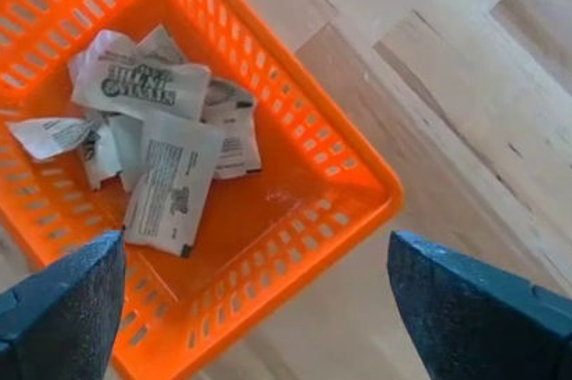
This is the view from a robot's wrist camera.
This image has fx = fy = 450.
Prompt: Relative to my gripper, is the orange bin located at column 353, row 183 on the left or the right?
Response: Right.

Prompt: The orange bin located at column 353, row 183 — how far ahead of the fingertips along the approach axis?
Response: Around 2.4 inches.

